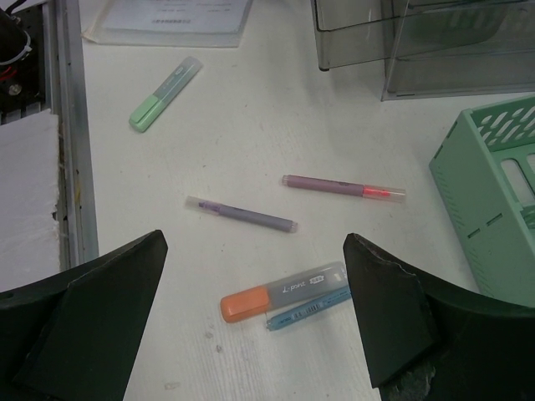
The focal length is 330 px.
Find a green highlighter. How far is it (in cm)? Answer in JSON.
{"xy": [156, 102], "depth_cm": 39.6}
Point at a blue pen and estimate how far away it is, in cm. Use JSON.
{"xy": [333, 298], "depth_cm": 28.6}
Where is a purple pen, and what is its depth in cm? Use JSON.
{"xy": [209, 206], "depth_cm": 34.1}
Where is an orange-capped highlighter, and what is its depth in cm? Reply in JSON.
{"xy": [316, 281], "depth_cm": 29.1}
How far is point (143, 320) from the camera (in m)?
0.127
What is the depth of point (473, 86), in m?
0.337
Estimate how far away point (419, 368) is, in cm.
8.1
